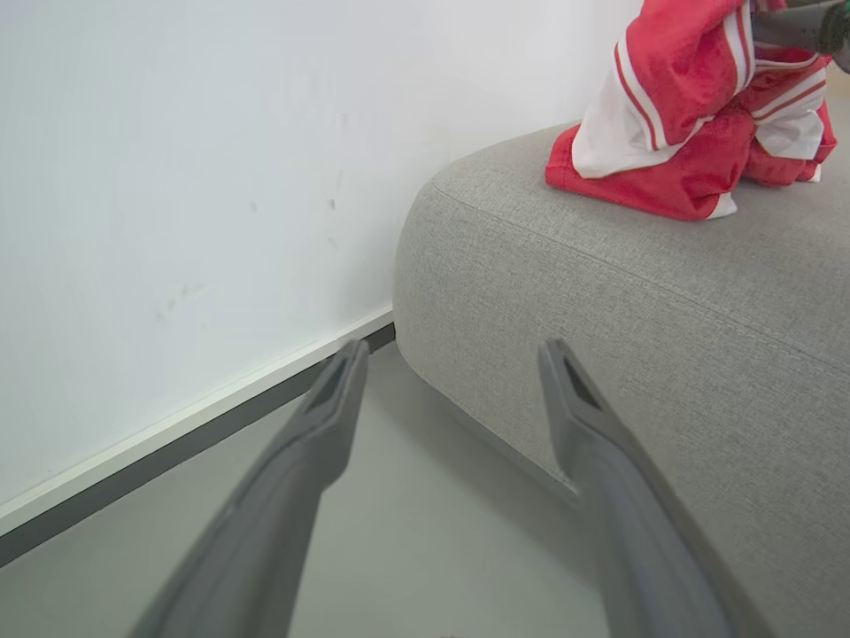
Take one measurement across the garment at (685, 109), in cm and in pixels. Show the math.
True span ≈ 18.6 cm
Edges: (588, 109), (826, 109)
Span in the image = 826 − 588 = 238 px
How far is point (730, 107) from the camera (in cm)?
30.0
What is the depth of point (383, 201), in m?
0.557
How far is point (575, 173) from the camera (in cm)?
35.4
